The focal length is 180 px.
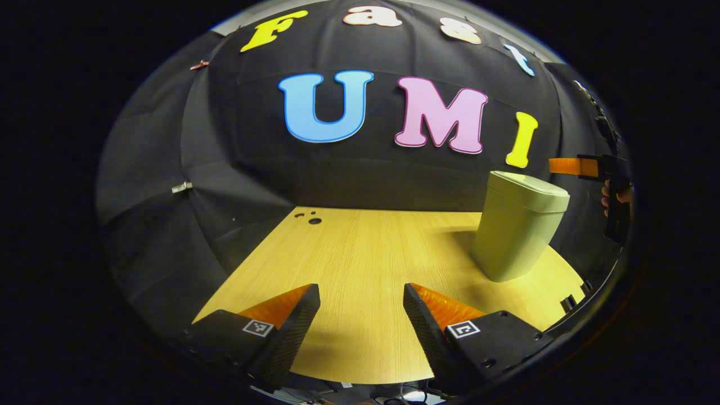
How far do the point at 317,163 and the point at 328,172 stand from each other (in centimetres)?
5.9

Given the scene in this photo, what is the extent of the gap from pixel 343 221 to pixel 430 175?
1.304ft

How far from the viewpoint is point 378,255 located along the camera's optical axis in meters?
0.512

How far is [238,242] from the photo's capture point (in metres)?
0.669

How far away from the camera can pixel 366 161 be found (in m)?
0.635

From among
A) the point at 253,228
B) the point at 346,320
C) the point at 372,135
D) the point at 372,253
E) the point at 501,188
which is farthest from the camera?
the point at 253,228

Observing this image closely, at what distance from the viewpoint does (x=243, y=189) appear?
653 mm

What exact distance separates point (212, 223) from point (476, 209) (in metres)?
1.178

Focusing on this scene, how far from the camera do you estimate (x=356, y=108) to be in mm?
523

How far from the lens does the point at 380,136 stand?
1.904 feet

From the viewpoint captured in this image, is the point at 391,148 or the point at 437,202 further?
the point at 437,202

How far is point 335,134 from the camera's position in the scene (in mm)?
566

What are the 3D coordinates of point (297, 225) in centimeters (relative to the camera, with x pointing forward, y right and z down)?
(66.3, -24.2, 7.8)

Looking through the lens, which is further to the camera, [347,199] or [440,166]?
[347,199]

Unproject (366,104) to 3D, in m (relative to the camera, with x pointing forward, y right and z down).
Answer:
(0.518, 0.020, -0.400)

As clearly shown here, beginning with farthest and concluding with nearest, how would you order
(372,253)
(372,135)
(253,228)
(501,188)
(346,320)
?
(253,228) > (372,135) > (372,253) > (501,188) > (346,320)

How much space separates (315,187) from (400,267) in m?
0.475

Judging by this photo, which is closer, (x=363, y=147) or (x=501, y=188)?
(x=501, y=188)

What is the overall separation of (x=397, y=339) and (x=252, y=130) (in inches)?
33.16

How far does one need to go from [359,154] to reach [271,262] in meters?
0.498

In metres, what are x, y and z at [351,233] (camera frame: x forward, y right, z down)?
(0.625, -0.033, 0.100)

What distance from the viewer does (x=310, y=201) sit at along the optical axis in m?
0.758

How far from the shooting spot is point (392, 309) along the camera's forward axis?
32.7 cm
